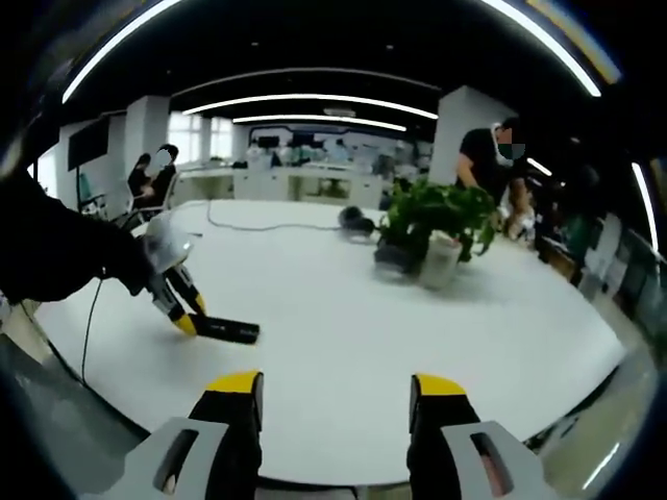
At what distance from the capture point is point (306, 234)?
75.2cm

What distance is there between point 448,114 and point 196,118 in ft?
16.443

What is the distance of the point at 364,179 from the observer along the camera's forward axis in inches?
103.66

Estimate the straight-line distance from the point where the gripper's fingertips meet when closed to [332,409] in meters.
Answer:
0.176

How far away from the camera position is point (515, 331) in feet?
1.268

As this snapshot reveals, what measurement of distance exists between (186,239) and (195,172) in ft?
10.630

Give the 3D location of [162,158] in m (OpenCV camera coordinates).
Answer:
(-1.781, -1.124, 1.548)

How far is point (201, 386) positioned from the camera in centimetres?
23.6

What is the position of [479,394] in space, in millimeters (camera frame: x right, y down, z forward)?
(239, 209, 257)

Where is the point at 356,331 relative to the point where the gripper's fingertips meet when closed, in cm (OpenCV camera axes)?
(2.9, 6.0, 25.2)

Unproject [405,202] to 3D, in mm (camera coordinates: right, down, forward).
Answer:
(196, -177, 562)

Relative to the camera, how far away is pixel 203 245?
0.615 m

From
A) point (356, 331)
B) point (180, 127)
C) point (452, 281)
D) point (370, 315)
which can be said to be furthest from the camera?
point (180, 127)

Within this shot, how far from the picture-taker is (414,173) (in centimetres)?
310.6

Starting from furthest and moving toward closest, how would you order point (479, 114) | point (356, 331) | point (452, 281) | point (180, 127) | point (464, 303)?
1. point (180, 127)
2. point (479, 114)
3. point (452, 281)
4. point (464, 303)
5. point (356, 331)

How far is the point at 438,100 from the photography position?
112.57 inches

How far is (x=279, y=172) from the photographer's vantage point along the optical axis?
2589 millimetres

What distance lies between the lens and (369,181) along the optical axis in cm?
263.7

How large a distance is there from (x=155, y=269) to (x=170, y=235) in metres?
0.054

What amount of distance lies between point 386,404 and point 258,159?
3143mm

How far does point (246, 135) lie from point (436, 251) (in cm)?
520.6

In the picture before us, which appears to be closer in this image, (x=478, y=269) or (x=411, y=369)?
(x=411, y=369)

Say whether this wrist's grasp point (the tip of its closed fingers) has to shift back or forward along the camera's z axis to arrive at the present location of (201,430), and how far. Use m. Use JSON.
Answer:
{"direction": "back", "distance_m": 0.077}

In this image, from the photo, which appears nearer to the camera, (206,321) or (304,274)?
(206,321)

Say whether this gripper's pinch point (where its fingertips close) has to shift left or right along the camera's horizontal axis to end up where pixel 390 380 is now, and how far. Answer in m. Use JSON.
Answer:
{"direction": "right", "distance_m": 0.073}

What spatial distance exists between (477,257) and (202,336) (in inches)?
36.73
